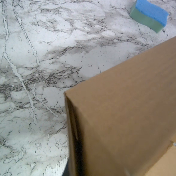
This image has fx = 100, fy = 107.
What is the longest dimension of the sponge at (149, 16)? My estimate is 114 mm.
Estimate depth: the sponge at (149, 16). 306 mm.
